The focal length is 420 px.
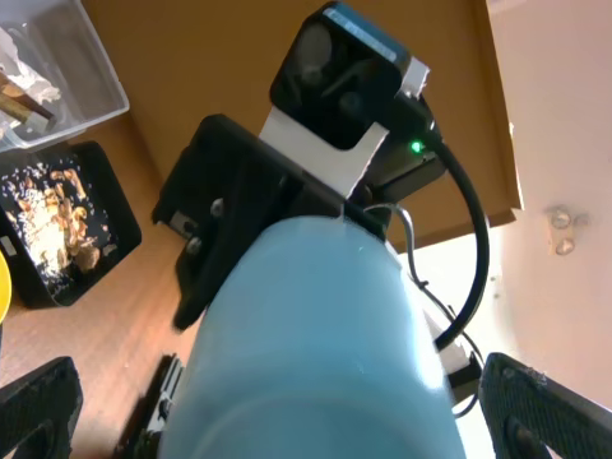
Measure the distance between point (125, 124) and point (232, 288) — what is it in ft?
2.821

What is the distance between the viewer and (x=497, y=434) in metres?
0.090

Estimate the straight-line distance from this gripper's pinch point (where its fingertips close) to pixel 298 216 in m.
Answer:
0.077

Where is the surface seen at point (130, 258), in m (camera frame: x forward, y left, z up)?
(0.726, 0.315, -0.052)

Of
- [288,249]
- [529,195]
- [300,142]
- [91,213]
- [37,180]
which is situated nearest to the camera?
[288,249]

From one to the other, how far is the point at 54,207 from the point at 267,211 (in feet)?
1.737

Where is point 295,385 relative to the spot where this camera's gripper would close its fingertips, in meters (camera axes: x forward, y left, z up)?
(-0.025, -0.004, 0.007)

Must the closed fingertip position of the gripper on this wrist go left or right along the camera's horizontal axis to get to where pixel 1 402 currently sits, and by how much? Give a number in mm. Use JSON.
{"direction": "left", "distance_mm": 46}

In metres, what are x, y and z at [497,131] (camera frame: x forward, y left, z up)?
(0.937, -0.423, 0.216)

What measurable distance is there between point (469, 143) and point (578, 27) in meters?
2.130

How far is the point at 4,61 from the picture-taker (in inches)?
20.60

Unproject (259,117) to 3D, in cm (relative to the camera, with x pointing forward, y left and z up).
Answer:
(88.4, 10.1, 23.9)

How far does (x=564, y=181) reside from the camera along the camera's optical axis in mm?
2701

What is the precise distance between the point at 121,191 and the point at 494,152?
790mm

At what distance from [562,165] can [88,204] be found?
2.840 meters

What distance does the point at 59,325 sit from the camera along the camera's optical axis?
1.673ft

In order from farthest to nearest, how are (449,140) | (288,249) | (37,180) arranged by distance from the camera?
(449,140) > (37,180) > (288,249)

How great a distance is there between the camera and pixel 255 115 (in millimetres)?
881

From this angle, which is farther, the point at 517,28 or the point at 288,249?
the point at 517,28

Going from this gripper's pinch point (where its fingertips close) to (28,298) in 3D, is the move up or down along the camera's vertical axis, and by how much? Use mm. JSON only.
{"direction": "down", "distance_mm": 47}

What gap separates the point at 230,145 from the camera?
0.581ft

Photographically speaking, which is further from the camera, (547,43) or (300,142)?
(547,43)

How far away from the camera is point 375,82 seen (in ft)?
0.523

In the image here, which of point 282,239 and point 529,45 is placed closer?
point 282,239

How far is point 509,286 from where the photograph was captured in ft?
9.652

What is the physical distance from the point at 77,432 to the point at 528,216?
9.531 ft

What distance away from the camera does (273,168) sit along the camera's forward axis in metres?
0.166
